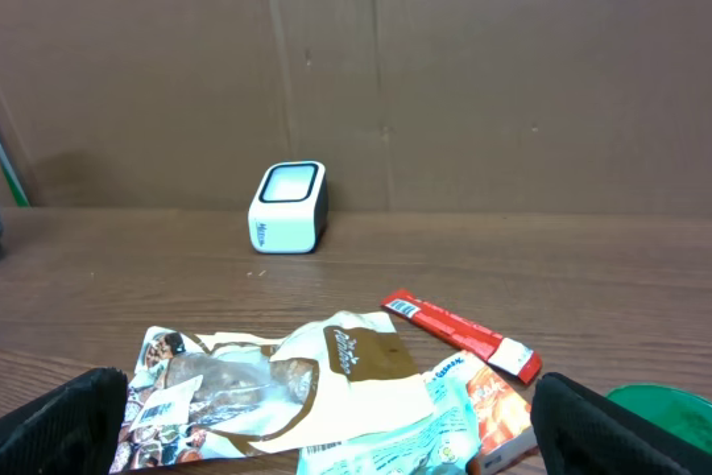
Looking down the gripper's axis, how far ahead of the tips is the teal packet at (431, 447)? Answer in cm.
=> 9.8
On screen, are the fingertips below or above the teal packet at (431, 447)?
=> above
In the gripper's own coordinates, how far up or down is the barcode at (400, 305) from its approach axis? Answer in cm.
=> down 16.7
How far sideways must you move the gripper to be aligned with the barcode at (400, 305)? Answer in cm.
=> right 6.7
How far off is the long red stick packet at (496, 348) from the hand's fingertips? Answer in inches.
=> 11.3
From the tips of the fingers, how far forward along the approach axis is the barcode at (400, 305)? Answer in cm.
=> 28.5
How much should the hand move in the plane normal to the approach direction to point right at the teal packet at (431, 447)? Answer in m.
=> right 0.057 / down 0.138
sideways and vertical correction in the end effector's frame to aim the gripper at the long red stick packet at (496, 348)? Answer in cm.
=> right 13.3 / down 15.4
